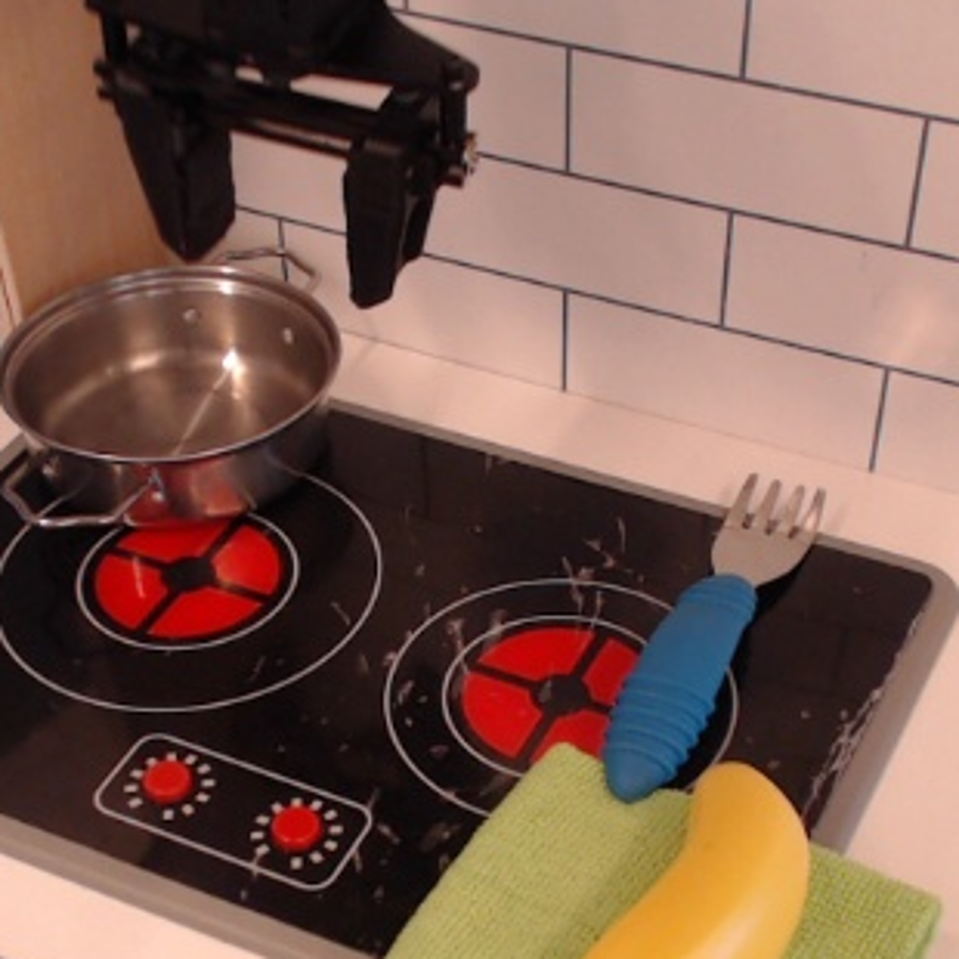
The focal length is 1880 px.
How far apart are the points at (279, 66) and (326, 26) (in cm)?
1.5
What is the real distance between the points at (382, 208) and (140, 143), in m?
0.068
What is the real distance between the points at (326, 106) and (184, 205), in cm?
4.9
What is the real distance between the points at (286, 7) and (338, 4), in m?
0.020
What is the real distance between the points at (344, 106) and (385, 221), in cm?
3.1
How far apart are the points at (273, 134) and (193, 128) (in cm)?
2.5
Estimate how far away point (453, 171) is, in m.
0.457
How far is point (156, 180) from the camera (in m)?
0.485
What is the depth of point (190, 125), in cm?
48.0
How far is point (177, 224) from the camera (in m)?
0.494
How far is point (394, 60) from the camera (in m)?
0.446
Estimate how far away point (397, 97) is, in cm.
45.6
